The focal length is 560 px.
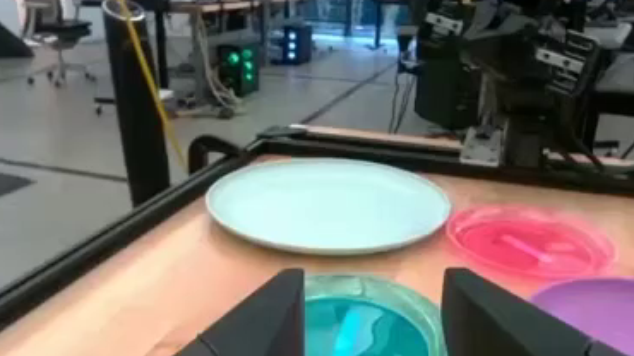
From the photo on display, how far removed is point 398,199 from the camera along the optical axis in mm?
645

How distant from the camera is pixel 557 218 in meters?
0.608

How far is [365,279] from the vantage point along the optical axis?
0.468m

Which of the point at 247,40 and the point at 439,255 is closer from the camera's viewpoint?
the point at 439,255

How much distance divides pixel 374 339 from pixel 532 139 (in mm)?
432

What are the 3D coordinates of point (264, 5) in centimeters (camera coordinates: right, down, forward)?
(-54.3, -179.6, 591.0)

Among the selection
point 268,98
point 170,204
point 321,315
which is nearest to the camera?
point 321,315

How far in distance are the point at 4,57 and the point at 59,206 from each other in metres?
4.320

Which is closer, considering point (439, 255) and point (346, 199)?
point (439, 255)

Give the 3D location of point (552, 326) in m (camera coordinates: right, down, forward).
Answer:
(0.034, 0.021, 0.077)

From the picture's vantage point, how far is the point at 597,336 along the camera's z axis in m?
0.403

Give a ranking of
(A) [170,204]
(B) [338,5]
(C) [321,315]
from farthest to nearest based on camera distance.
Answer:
(B) [338,5] → (A) [170,204] → (C) [321,315]

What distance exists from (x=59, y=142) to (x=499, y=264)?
13.082ft

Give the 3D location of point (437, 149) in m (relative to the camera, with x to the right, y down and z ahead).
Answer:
(0.176, -0.040, 0.808)

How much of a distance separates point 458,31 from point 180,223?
0.357 metres

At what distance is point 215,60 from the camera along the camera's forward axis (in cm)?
524.3

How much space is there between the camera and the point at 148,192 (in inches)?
73.81

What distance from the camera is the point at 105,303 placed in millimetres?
438

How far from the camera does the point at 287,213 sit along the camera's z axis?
1.999ft

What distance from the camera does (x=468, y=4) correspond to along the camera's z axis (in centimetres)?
59.1

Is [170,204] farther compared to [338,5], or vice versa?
[338,5]

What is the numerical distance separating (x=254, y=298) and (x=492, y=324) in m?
0.037

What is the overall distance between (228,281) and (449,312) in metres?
0.391
